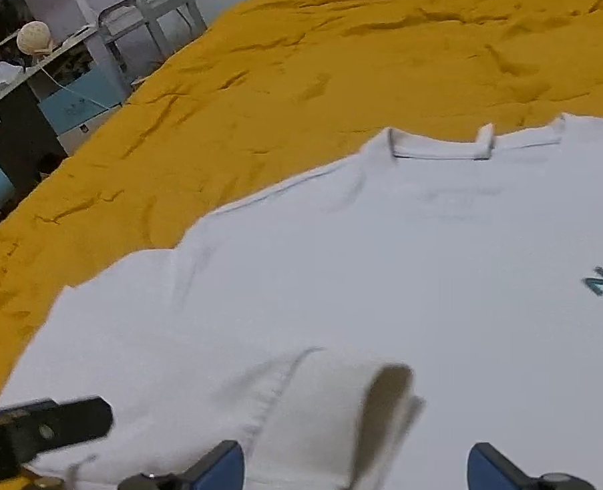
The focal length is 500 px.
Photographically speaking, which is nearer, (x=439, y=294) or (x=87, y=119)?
(x=439, y=294)

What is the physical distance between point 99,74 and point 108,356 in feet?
5.492

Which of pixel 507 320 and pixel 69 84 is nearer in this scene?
pixel 507 320

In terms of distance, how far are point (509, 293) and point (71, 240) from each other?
1.613 feet

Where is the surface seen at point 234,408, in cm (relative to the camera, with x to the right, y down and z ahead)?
(-3.6, 8.4, 25.1)

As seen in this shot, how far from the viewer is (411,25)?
2.668 ft

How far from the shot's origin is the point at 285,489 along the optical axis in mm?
203

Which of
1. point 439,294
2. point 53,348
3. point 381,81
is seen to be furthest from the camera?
point 381,81

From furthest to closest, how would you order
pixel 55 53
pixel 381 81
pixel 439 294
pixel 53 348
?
pixel 55 53 > pixel 381 81 > pixel 53 348 > pixel 439 294

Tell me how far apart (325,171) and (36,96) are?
1.907 m

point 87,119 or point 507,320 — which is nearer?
point 507,320

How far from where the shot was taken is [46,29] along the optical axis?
5.329 feet

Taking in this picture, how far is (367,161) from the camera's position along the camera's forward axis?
40.8 centimetres

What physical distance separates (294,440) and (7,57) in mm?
2368

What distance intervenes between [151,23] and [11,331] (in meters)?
1.464

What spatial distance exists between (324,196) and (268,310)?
0.401 feet

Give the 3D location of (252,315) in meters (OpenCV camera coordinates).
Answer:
(-0.031, 0.044, 0.316)

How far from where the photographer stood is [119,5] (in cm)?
160.9

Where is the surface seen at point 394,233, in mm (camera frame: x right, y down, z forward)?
(62, -8, 333)

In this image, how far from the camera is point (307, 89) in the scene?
669mm

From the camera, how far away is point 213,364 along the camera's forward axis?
0.288 m

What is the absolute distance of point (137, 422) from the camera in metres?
0.268

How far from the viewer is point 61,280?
486 mm
